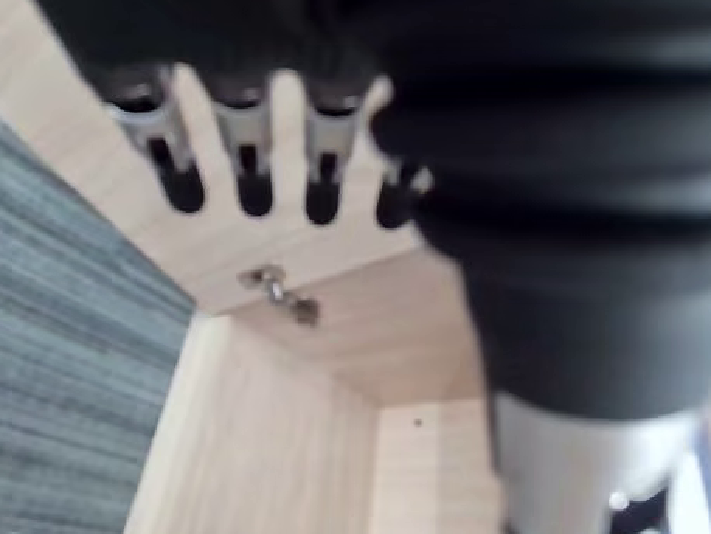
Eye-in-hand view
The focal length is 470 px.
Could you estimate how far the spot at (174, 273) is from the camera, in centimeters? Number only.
51.0
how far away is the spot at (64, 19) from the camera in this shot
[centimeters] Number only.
6.4
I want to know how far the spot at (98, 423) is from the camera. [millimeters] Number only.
455
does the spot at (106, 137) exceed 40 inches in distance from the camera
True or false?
false
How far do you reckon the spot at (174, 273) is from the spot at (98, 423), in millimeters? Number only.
174
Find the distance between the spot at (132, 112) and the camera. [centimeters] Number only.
10.7
